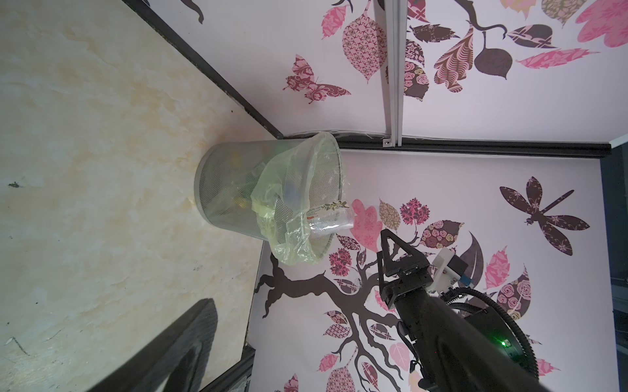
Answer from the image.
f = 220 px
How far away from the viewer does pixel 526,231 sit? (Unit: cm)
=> 60.3 cm
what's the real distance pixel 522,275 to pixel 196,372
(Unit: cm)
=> 79.4 cm
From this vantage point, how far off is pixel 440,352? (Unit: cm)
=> 8.3 cm
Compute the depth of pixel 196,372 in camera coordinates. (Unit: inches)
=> 3.2 in
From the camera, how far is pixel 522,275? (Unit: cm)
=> 58.5 cm
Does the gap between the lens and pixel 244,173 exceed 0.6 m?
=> No
